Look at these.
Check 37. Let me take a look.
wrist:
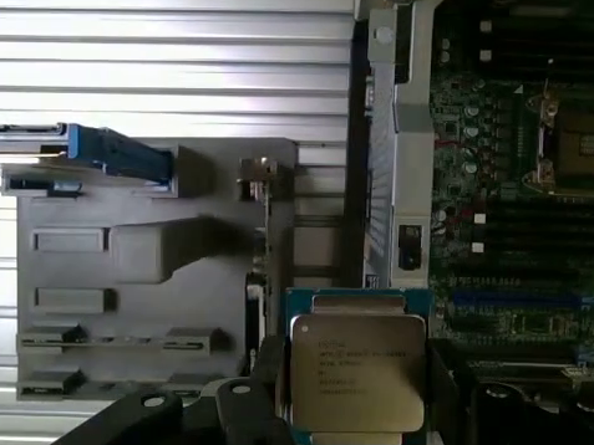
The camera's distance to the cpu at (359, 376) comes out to 13.9 centimetres.
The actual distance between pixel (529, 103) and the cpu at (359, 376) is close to 29.3 centimetres.
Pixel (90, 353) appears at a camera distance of 38.7 centimetres.
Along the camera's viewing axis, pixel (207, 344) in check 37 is 36.5 centimetres out.
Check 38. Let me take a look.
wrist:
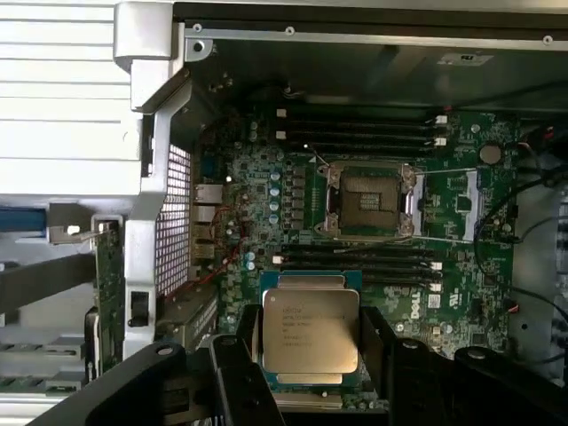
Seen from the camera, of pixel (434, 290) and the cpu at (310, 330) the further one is pixel (434, 290).
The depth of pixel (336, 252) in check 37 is 38.4 centimetres.
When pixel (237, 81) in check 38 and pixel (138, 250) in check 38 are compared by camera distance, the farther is pixel (237, 81) in check 38.
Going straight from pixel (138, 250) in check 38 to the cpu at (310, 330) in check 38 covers 11.0 centimetres.
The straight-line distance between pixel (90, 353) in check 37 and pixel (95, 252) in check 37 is 7.9 centimetres.
